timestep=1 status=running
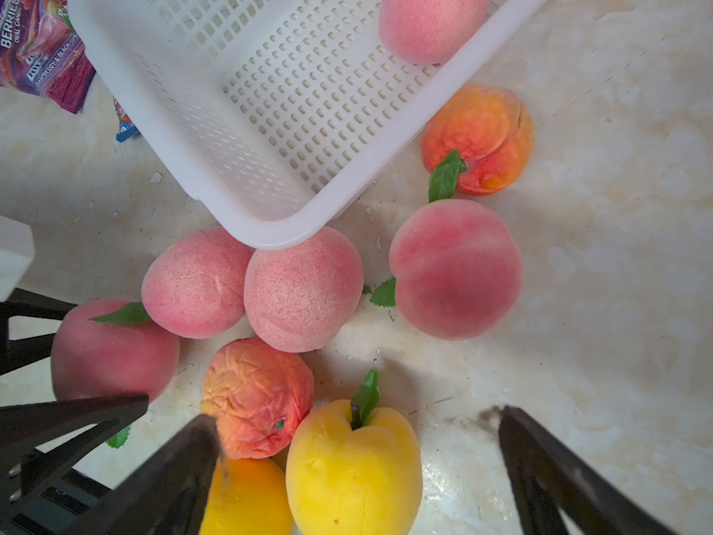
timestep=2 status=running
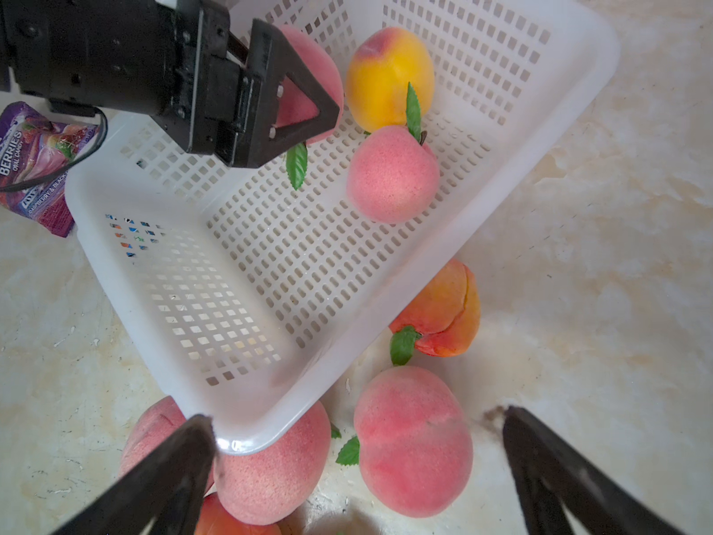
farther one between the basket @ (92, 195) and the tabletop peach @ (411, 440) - The basket.
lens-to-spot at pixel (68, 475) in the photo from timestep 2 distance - 11.4 in.
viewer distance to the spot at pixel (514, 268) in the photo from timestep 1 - 6.5 in.
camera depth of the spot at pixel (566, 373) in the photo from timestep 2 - 9.5 in.
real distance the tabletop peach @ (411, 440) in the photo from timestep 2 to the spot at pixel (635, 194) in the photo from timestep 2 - 11.0 in.
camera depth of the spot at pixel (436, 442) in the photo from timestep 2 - 7.2 in.
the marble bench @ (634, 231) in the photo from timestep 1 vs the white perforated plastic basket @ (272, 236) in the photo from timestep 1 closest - The white perforated plastic basket.
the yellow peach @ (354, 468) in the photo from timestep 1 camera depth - 6.4 in.
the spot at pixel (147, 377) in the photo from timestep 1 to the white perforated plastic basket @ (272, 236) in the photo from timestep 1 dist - 5.5 in.
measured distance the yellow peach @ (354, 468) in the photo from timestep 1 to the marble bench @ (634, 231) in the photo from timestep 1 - 9.5 in.
